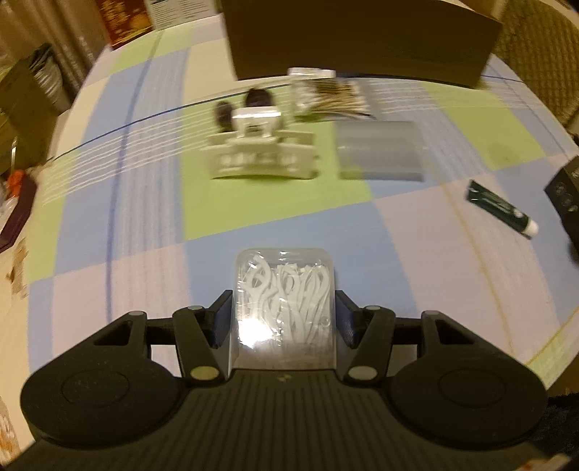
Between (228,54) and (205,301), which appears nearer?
(205,301)

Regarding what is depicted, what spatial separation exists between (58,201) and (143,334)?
26.6 cm

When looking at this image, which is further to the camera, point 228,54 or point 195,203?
point 228,54

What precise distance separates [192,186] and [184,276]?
0.079m

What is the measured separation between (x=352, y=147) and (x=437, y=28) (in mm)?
205

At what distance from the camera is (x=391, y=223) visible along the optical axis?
195 millimetres

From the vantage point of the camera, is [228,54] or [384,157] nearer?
[384,157]

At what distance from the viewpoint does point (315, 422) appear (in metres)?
0.045

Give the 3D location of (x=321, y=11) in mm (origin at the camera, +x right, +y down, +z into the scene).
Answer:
(36, -224, 204)

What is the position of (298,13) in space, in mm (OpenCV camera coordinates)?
(12, -220, 206)

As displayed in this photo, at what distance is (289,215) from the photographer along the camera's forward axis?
203 mm

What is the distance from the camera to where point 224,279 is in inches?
7.23

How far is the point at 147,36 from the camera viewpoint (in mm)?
387

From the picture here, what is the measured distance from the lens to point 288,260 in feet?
0.473

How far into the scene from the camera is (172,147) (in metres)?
0.242

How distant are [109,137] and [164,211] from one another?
153mm

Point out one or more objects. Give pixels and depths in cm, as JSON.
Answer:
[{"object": "white hair clip", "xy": [261, 152], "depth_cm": 19.5}]

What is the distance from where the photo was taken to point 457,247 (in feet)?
0.601
